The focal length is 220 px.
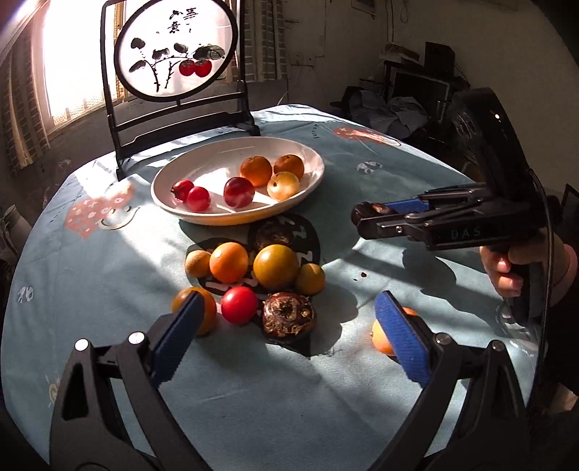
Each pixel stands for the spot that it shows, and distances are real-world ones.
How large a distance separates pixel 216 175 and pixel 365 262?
26.2 centimetres

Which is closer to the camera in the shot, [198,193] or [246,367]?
[246,367]

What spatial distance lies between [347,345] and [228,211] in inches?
7.88

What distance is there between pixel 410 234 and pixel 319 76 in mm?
1431

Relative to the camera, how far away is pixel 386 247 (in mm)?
228

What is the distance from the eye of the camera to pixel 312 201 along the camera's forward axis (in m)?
0.292

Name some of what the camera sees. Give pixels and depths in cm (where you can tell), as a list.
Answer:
- dark shrivelled fruit (288,314): 15.4 cm
- round painted screen (177,47)
- white plate (169,208)
- red tomato (238,304): 15.8 cm
- orange (380,337)
- light blue patterned cloth (108,272): 19.0 cm

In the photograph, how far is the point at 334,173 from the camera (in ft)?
1.150

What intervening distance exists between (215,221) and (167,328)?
15.4 cm

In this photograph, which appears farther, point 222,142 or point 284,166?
point 222,142

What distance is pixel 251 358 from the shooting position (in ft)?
0.471

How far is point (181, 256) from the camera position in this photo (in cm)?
21.7

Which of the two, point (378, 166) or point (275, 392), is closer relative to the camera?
point (275, 392)

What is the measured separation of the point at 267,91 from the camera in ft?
3.452

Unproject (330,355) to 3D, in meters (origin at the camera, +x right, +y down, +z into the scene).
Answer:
(0.030, 0.093, 0.143)

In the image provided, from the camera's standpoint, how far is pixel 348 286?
19.5cm

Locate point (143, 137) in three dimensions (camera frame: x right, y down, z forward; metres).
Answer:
(-0.350, -0.222, 0.415)

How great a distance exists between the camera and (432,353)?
6.1cm
